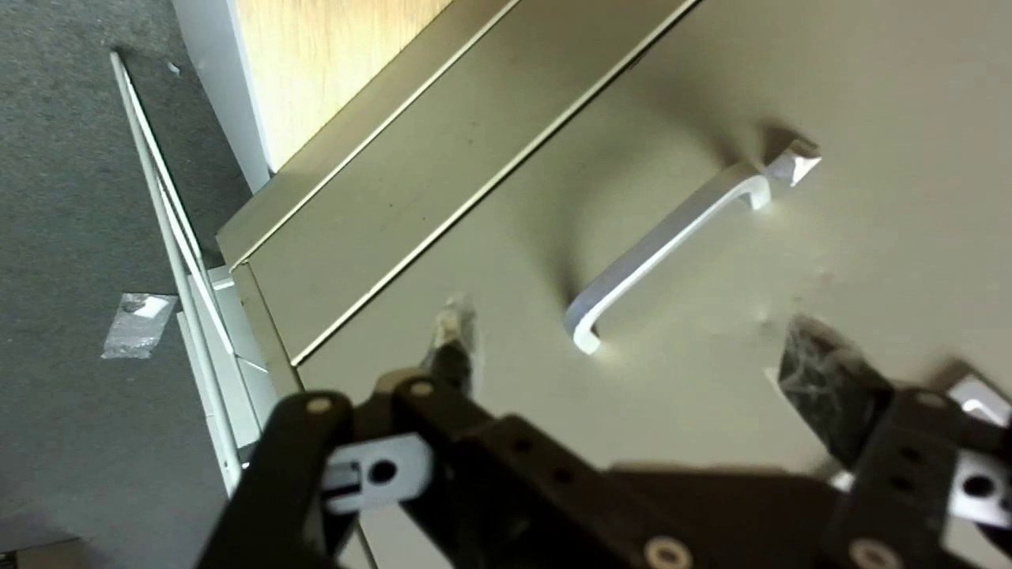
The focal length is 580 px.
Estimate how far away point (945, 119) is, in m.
0.199
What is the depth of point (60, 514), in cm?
163.7
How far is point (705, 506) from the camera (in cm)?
8.7
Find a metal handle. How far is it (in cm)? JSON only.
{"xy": [739, 182], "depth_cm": 19.4}
